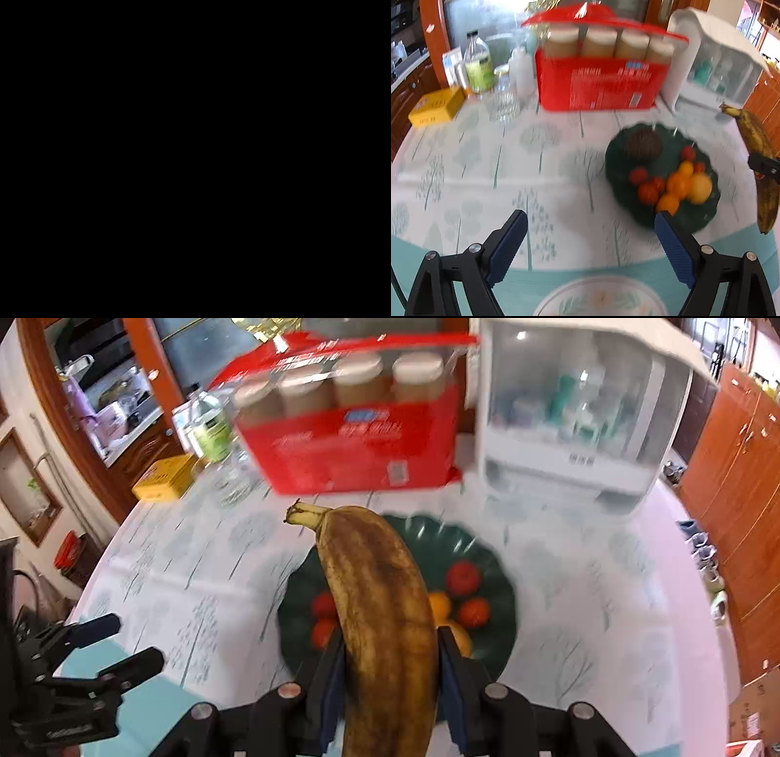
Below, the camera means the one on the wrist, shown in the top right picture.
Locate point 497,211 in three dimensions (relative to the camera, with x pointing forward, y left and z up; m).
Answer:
(0.250, 0.143, -0.084)

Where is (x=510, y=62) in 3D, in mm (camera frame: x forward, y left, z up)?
(353, 180, 231)

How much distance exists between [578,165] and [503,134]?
17.6 cm

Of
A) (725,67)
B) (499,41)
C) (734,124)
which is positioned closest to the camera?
(725,67)

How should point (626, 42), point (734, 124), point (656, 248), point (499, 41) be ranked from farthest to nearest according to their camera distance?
point (734, 124) → point (499, 41) → point (626, 42) → point (656, 248)

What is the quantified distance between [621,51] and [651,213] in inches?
11.64

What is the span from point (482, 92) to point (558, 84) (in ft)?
0.847

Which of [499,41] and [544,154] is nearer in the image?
[544,154]

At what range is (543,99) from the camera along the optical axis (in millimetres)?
367

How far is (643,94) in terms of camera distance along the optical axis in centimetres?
37.6

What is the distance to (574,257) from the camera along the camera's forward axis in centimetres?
22.1

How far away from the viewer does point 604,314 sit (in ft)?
0.560

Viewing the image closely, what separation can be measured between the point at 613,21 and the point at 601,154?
0.254 meters

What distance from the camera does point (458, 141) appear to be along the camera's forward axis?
32.4 centimetres

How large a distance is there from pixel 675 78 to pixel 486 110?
485mm

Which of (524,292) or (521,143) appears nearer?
(524,292)

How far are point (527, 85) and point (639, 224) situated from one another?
0.400 m

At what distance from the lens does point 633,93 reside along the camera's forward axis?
1.215ft

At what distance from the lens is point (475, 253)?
6.3 centimetres

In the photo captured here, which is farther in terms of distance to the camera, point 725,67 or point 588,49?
point 725,67

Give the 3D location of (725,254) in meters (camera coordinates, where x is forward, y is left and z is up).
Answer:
(0.219, -0.267, -0.181)

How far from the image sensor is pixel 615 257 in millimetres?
224

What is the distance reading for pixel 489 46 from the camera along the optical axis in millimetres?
358
